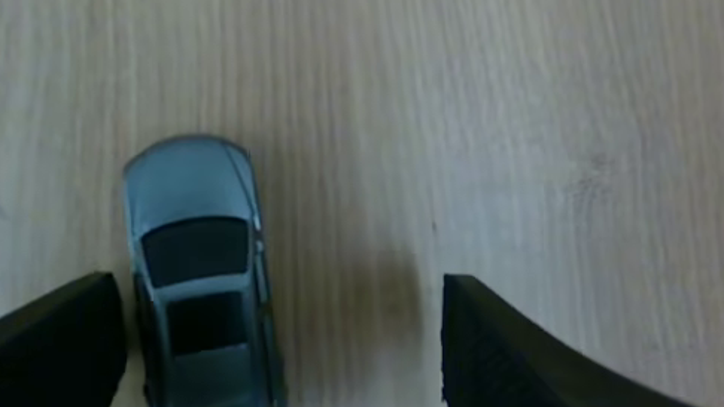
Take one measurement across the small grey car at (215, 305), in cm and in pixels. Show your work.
Actual size ≈ 2.5 cm
Endpoints: (138, 314), (269, 300)
Size in the image = sqrt((269 - 138)^2 + (314 - 300)^2) = 132 px
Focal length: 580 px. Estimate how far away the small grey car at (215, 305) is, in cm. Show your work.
Distance = focal length * actual size / size in the image = 580 * 2.5 / 132 = 11.0 cm
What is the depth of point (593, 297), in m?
0.141
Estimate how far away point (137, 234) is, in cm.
11.0
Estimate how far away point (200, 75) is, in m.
0.131
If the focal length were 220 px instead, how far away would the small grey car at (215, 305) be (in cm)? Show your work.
Distance = focal length * actual size / size in the image = 220 * 2.5 / 132 = 4.2 cm
